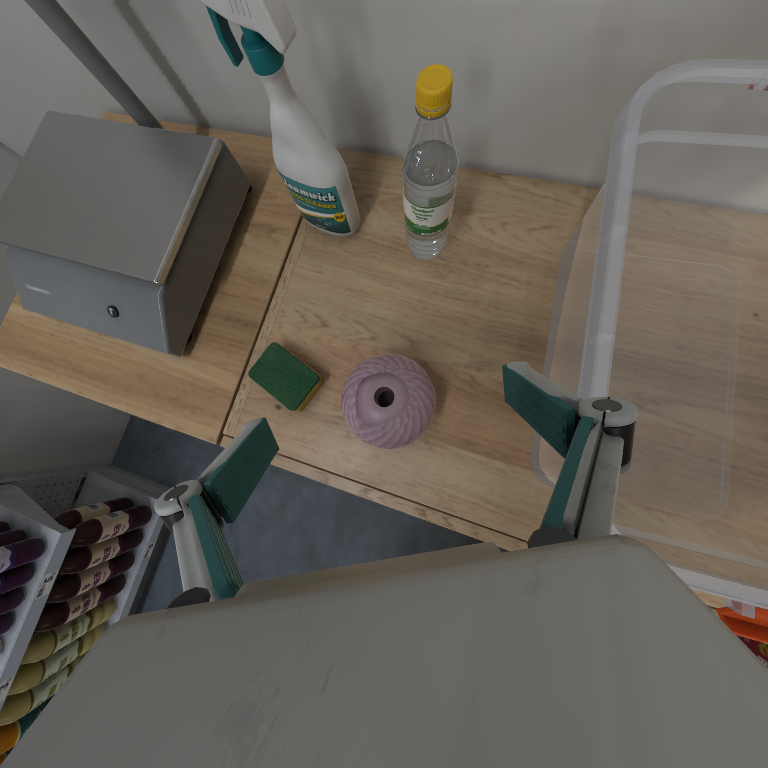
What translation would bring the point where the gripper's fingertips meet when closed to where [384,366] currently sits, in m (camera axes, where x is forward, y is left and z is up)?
(0.156, 0.000, 0.036)

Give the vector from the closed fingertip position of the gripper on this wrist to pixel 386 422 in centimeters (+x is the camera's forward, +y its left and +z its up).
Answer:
(14.2, -0.3, -2.8)

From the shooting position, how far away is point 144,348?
0.478 m

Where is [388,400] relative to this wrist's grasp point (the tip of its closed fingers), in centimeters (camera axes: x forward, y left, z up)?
(18.4, -0.5, -0.6)

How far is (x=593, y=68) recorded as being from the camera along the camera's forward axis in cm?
30.9

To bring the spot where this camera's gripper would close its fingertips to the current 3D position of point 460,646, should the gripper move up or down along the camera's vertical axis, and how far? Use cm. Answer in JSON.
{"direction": "down", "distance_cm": 1.9}

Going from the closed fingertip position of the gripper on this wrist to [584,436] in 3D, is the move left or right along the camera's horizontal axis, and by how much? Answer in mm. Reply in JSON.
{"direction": "right", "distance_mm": 66}

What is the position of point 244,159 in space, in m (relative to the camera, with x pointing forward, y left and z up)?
(0.516, 0.258, 0.414)

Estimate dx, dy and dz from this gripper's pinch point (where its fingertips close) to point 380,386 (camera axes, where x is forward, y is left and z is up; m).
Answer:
(0.150, 0.004, 0.012)

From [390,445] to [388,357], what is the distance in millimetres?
106

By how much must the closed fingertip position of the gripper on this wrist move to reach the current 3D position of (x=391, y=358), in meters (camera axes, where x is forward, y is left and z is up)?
(0.168, -0.009, 0.046)

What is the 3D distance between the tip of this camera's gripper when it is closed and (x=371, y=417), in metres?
0.149

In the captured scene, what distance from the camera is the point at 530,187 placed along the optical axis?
442mm

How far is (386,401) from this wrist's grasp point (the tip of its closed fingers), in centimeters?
18.4

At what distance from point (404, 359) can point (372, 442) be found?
0.108 metres

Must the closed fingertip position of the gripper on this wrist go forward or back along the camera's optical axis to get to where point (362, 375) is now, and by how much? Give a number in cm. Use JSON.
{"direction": "forward", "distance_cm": 15.8}

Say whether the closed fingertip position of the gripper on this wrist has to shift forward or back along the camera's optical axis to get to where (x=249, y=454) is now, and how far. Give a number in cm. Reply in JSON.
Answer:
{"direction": "back", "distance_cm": 2.3}

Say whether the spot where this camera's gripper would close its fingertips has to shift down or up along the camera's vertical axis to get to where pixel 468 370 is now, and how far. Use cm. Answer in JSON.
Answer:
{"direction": "up", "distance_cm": 3.5}

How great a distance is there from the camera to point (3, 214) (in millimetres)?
421

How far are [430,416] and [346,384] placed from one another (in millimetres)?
110
